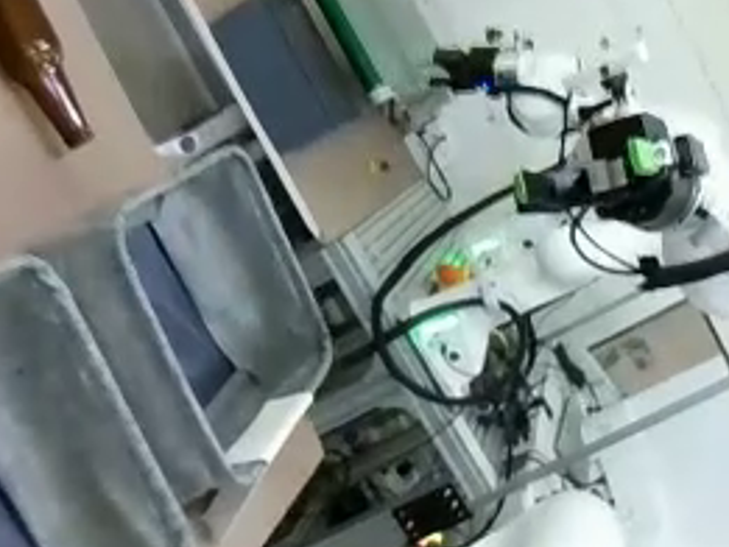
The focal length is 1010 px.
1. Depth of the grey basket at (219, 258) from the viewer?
~95.1 centimetres.
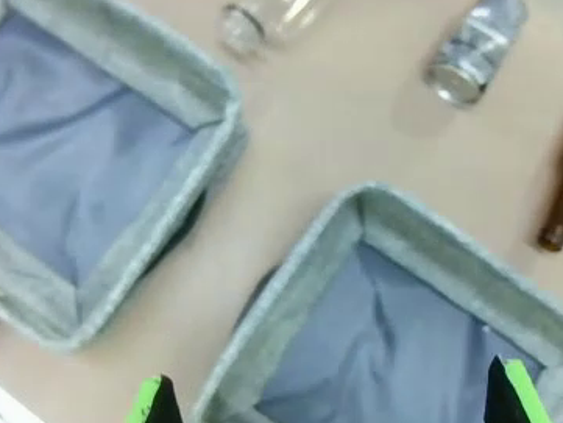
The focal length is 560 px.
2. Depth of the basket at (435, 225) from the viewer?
~36.8 centimetres.
